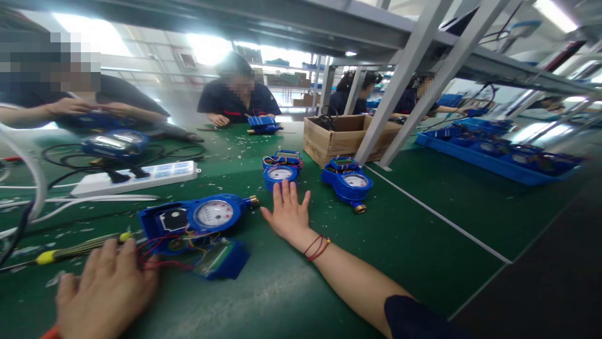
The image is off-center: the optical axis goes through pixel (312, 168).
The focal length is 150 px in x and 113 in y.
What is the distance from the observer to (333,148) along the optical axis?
479mm

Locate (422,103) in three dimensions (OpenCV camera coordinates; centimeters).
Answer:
(31.5, -24.5, 41.5)

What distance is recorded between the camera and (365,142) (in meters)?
0.46

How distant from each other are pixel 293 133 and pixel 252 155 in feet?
1.28

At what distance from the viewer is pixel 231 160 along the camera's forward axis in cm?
56.7

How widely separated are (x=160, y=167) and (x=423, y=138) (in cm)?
121.5

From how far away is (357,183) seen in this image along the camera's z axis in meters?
0.38

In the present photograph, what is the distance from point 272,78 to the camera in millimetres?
3570

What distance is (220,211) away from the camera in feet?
0.91

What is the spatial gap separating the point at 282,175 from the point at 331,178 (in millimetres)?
133

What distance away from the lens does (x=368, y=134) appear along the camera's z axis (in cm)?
43.9

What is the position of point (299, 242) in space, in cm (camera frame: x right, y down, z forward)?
(-2.2, 18.4, 26.9)

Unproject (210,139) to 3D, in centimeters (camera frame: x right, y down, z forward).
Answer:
(-49.3, -18.6, 71.0)

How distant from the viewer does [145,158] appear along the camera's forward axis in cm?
51.2

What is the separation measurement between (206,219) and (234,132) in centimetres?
70.7

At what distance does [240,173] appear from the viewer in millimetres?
498

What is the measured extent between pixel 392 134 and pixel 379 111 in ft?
0.74

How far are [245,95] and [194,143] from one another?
51.6cm
